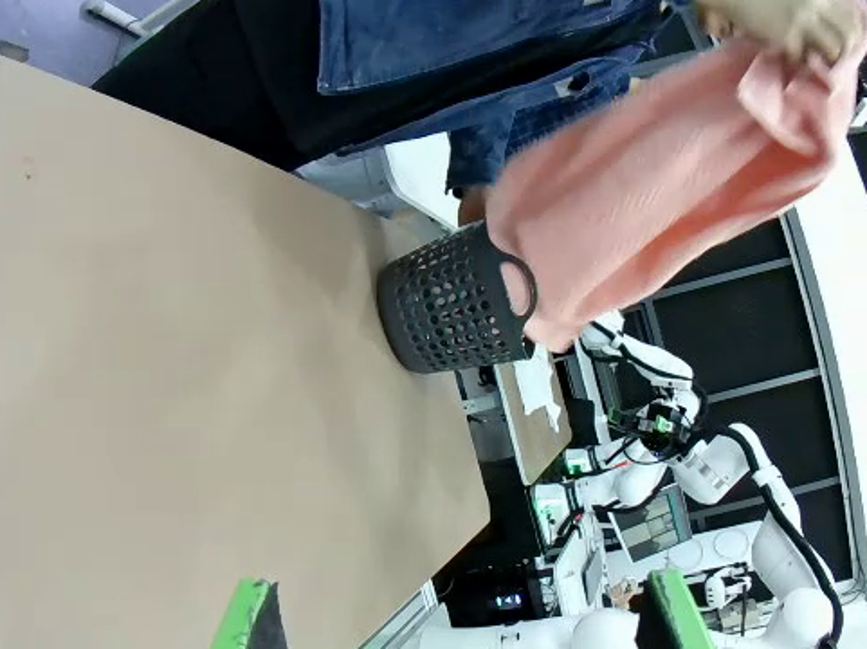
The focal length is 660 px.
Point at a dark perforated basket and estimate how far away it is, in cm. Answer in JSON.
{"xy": [449, 318], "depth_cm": 95.5}
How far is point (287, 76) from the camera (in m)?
0.696
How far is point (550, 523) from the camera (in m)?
2.210
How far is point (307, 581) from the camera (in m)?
0.649
